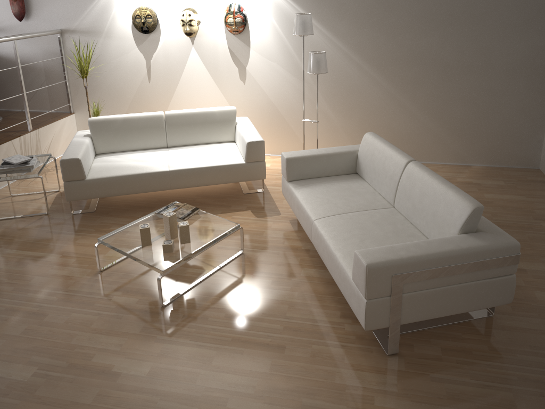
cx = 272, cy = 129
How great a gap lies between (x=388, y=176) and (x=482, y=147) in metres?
2.16

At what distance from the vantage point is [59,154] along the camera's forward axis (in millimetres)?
5702

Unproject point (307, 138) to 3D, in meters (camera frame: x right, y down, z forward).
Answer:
(0.41, 0.10, 5.41)

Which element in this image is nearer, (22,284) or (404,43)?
(22,284)

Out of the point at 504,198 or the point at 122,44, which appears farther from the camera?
the point at 122,44

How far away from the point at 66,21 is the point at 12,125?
1.44 m

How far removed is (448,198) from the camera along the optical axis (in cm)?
274

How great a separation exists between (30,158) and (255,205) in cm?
207

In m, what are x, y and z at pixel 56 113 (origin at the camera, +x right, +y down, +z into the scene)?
(-2.74, -0.21, 5.93)

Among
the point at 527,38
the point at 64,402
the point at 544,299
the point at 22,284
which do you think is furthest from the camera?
the point at 527,38

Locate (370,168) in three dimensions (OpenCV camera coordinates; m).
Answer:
(0.77, 0.30, 3.67)

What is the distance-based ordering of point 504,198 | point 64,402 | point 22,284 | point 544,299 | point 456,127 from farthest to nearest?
point 456,127, point 504,198, point 22,284, point 544,299, point 64,402

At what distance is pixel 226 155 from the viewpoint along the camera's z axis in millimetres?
4425

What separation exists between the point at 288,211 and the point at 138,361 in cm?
194

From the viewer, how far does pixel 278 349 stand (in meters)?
2.57

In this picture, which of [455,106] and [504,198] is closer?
[504,198]

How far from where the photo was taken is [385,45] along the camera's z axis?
16.2ft

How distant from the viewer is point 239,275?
3.25 metres

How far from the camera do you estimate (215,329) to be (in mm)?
2733

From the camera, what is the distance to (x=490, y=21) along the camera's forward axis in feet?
15.2

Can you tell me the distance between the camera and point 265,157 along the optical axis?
18.1 feet

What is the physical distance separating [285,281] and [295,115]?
2499mm

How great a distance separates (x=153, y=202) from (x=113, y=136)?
0.77 meters
